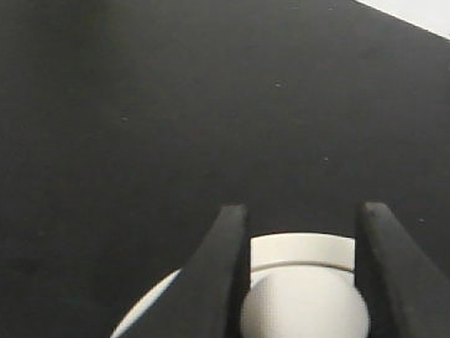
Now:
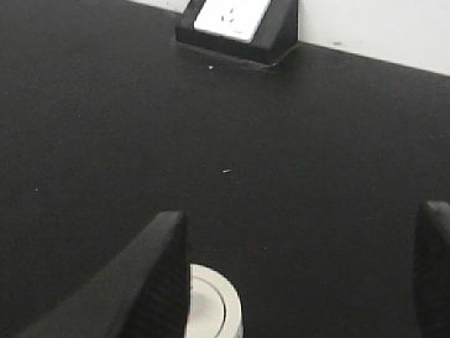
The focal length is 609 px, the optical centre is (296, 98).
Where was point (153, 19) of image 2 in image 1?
[435, 45]
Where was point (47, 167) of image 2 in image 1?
[336, 143]
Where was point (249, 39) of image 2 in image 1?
out of view
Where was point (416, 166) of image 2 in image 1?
out of view
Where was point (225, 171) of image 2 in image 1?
out of view
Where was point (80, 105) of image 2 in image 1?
[366, 101]
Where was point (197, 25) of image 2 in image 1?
out of view
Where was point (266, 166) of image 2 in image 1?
out of view
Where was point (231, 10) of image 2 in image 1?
out of view
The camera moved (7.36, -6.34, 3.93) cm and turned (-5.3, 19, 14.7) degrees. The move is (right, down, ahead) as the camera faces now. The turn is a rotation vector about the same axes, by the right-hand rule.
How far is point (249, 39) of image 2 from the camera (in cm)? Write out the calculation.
Same point in image 1: out of view, so can't triangulate
Depth by eye ~ 79.1 cm
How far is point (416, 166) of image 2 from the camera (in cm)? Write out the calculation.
Same point in image 1: out of view, so can't triangulate
Depth by eye ~ 62.5 cm
